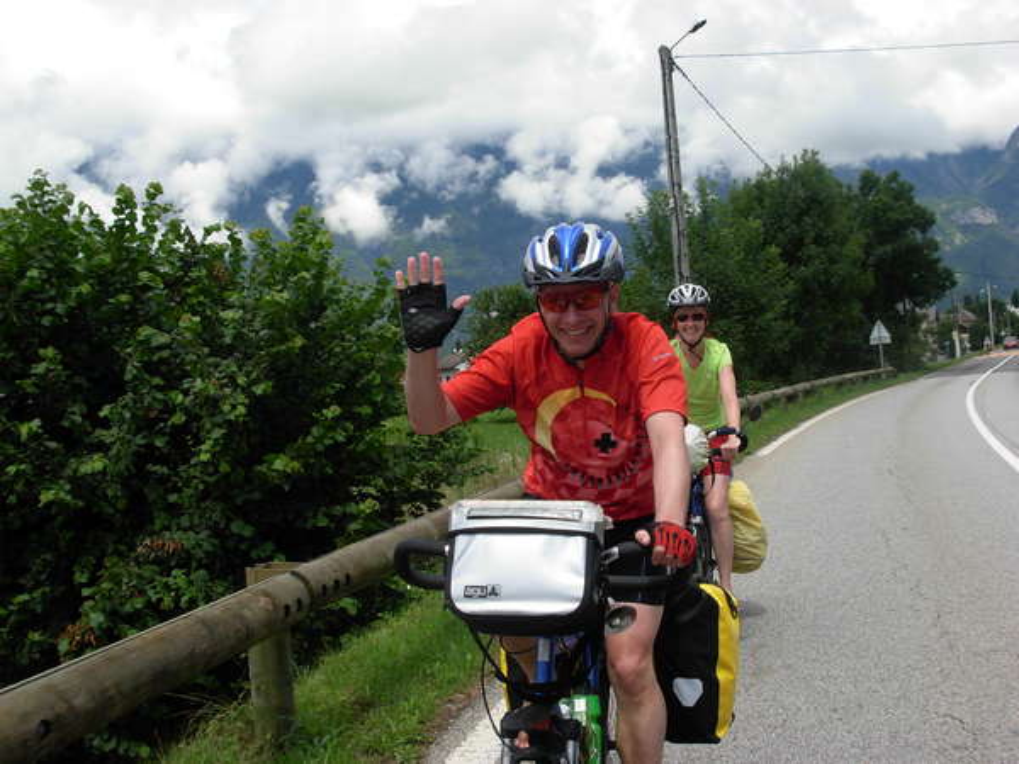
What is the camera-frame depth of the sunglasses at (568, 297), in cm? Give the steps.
Opposite edges: (537, 298), (609, 293)
True span parallel to the image plane ≈ 15.4 cm
Span in the image = √((609 - 537)² + (298 - 293)²) = 72 px
Focal length ≈ 1120 px
Depth = focal length · true span / span in the image = 1120 · 15.4 / 72 = 239.6 cm
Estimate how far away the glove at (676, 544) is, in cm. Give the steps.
Opposite edges: (674, 523), (674, 566)
True span parallel to the image plane ≈ 8.2 cm
Span in the image = 566 - 523 = 43 px
Depth = focal length · true span / span in the image = 1120 · 8.2 / 43 = 213.6 cm
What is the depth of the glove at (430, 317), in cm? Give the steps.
Opposite edges: (424, 282), (424, 351)
True span parallel to the image plane ≈ 13.7 cm
Span in the image = 351 - 282 = 69 px
Depth = focal length · true span / span in the image = 1120 · 13.7 / 69 = 222.4 cm
